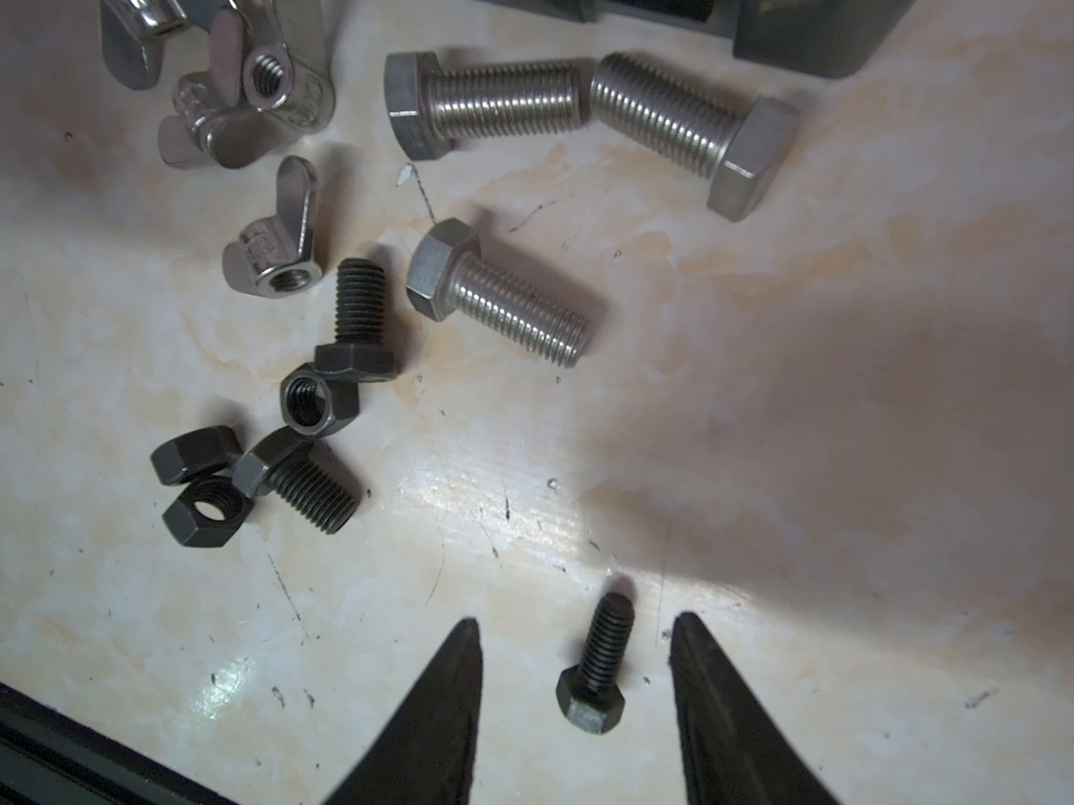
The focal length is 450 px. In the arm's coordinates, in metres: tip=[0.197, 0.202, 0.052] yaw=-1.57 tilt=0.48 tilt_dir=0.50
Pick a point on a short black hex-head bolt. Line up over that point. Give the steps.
Short black hex-head bolt: pixel (594, 669)
Going straight down, the gripper lands at: (618, 561)
Gap right in the image: about -0.005 m
Gap up in the image: about -0.027 m
Image right, in the arm's axes = (cos(yaw), sin(yaw)) = (cos(-1.57), sin(-1.57)) = (0.001, -1.000)
Image up, in the arm's axes = (-sin(yaw), cos(yaw)) = (1.000, 0.001)
Move = gap right * image right + gap up * image up = -0.005 * (0.001, -1.000) + (-0.027) * (1.000, 0.001) = (-0.027, 0.005) m
New position = tip + move = (0.197, 0.202) + (-0.027, 0.005) = (0.170, 0.207) m
Length of the move = sqrt((-0.027)^2 + 0.005^2) = 0.027 m
Lined up already (within 0.02 m)? 0.027 >= 0.02, so no
